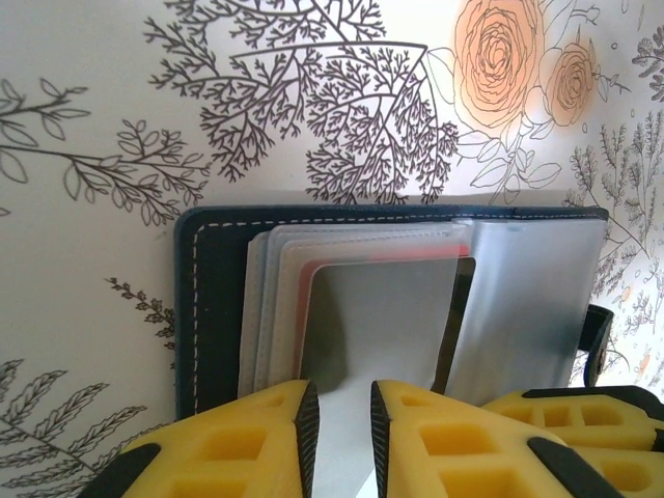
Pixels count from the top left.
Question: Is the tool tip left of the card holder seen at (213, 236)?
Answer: no

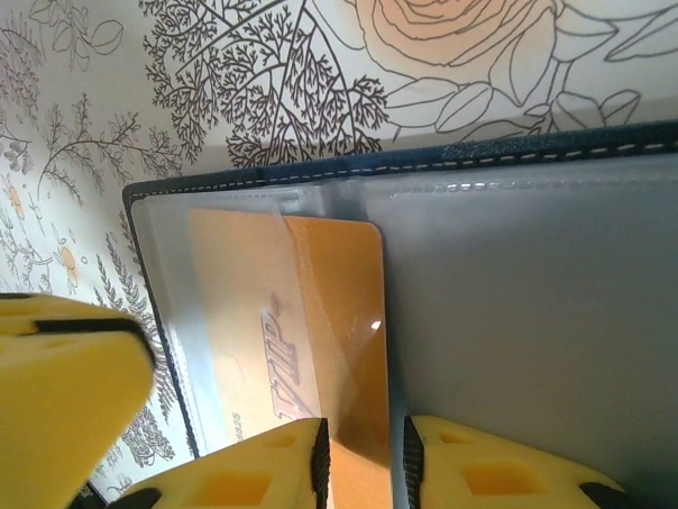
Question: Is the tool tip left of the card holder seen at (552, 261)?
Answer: yes

